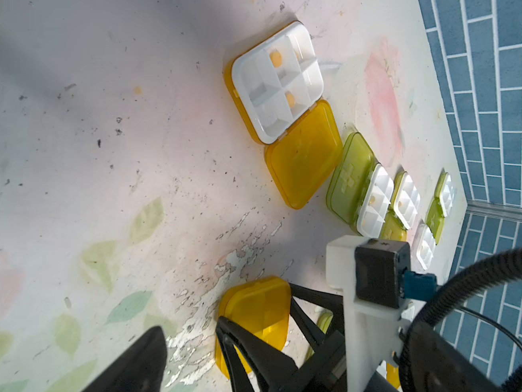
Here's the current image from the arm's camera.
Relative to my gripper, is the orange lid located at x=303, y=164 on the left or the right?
Right.

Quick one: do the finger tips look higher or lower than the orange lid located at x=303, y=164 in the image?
Lower.

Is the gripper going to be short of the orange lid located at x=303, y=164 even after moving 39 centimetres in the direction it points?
No.

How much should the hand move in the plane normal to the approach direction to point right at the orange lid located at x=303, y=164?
Right 16 millimetres; down 28 millimetres.

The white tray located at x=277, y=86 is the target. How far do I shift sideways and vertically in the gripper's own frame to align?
Left 9 millimetres; up 48 millimetres.

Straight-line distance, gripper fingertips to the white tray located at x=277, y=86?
185 millimetres.

